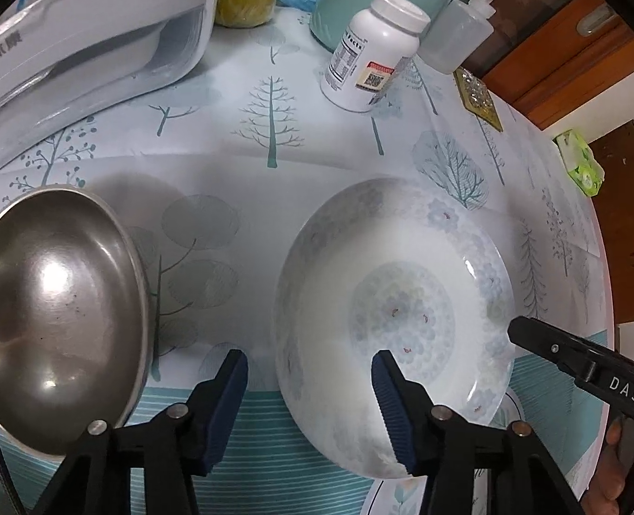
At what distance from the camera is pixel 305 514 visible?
4.79 inches

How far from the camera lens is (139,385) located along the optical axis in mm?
76

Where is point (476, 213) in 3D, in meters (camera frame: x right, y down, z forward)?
(0.144, -0.043, 0.229)

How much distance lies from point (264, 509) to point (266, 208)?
0.598ft

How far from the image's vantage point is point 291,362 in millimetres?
132

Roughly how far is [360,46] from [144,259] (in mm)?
189

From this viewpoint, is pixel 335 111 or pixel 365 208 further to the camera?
pixel 335 111

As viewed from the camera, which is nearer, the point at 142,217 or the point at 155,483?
the point at 155,483

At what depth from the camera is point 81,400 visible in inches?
3.60

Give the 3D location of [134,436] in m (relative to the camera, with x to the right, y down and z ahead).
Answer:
(-0.054, 0.052, 0.059)

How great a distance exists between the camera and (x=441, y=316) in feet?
0.605

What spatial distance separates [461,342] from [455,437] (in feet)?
0.462

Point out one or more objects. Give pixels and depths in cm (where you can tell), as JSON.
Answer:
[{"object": "clear storage box", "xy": [76, 59]}, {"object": "squeeze bottle", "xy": [466, 30]}, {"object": "steel bowl", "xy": [53, 323]}, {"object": "white pill bottle", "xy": [373, 54], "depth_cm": 15.4}, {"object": "white floral plate", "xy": [400, 304], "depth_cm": 17.6}]

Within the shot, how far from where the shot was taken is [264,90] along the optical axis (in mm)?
191

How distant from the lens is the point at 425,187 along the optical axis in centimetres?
17.6

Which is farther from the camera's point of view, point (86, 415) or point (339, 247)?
point (339, 247)

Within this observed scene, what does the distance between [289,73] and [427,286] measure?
0.658 feet

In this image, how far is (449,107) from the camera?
26.9cm
